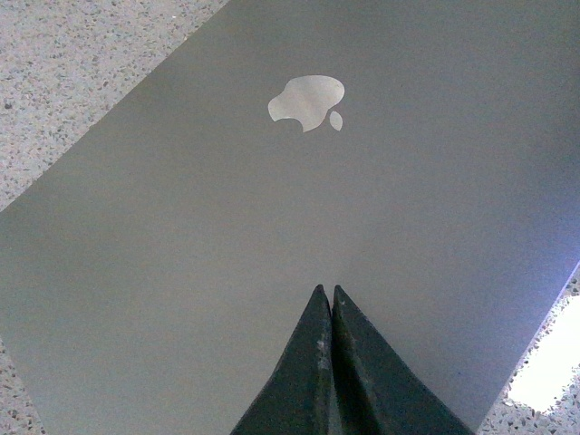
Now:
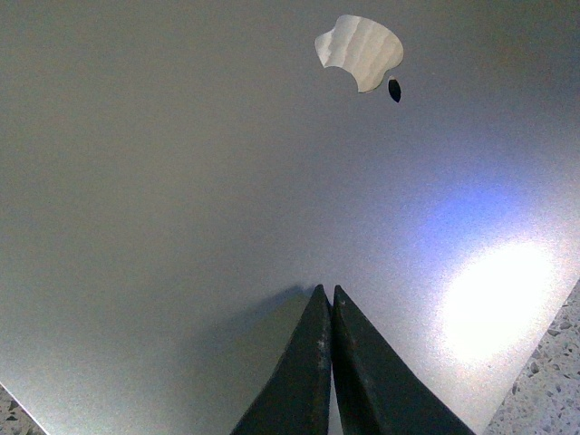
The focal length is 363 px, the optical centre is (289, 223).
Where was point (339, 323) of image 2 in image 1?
on the gripper
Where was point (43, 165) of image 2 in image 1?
[108, 261]
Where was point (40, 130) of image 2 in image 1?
[104, 237]
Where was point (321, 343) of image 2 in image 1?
on the gripper
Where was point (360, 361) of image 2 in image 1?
on the gripper
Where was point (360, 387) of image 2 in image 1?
on the gripper
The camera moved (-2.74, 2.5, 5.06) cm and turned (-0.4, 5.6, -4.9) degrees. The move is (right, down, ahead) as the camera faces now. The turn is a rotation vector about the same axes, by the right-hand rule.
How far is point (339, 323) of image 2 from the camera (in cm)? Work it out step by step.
Match in image 1: it moves with the camera, so can't triangulate
Estimated depth ≈ 8.1 cm
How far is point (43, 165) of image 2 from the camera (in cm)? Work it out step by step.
Match in image 1: (108, 261)
Lens distortion: small
Corrected for the turn = (108, 261) rotated by (0.4, -5.6, 4.9) degrees = (59, 242)
Disparity in y = 242 − 165 = 77 px
Pixels from centre = 242 − 223 = 19 px
Depth = (focal length × move down − pixels from centre × move ahead) ÷ disparity = (363 × 2.5 − 19 × 5.06) ÷ 77 = (907.5 − 96.14) ÷ 77 = 811.36 ÷ 77 = 10.5 cm
